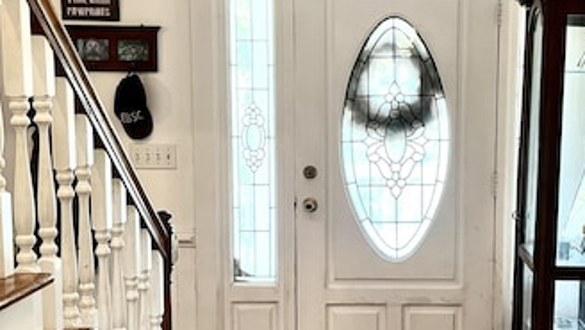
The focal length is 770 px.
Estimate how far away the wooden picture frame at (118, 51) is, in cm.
322.1
